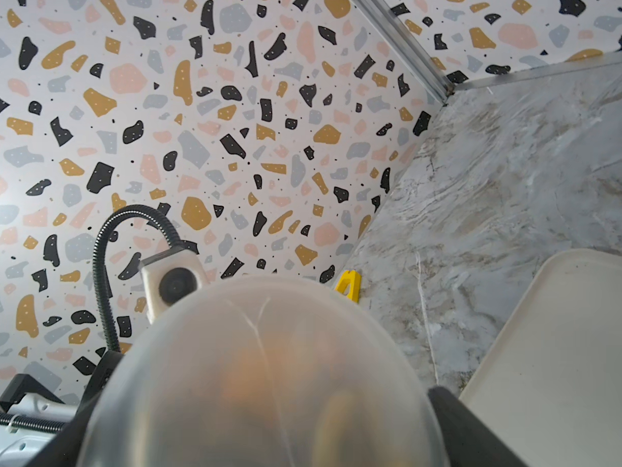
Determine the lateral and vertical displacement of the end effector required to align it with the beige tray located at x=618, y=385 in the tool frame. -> Go 30.1 centimetres right and 17.4 centimetres down.
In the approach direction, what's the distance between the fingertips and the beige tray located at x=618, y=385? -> Looks like 14.4 centimetres.
